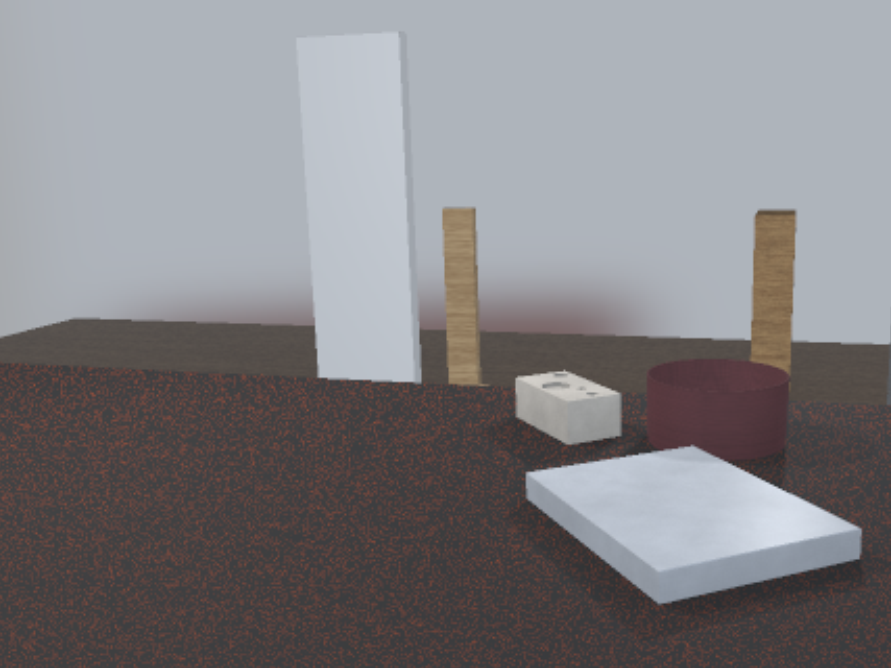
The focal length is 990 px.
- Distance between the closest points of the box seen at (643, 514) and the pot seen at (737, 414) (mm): 36
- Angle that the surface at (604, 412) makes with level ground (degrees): 90
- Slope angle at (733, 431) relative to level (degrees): 89
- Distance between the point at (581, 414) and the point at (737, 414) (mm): 175
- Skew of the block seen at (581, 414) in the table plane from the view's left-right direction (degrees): 68
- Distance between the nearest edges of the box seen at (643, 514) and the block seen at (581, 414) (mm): 134
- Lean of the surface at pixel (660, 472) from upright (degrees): 90
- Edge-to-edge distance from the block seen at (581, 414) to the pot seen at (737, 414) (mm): 29
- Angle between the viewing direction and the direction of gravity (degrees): 79
